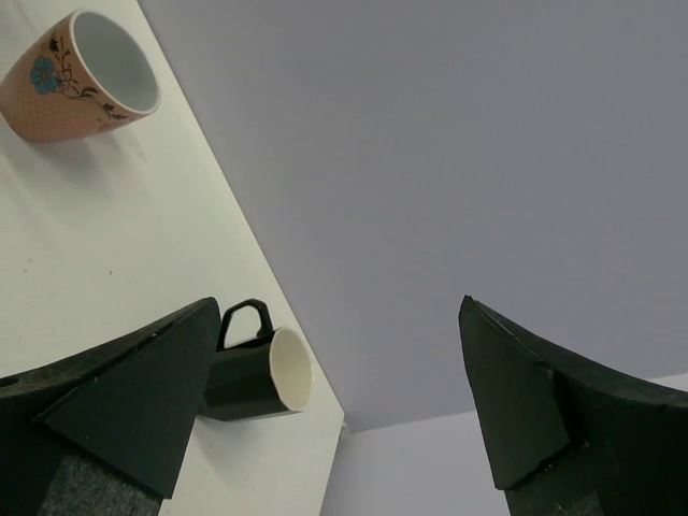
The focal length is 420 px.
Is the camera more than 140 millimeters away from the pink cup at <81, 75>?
Yes.
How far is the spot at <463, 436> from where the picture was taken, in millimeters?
About 670 millimeters.
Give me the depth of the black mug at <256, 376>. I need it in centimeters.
About 38.9 centimeters.
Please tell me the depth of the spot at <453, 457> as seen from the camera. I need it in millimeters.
About 642 millimeters.
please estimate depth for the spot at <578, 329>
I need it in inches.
About 24.1 inches.
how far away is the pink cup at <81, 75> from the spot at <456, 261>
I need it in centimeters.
About 47.8 centimeters.
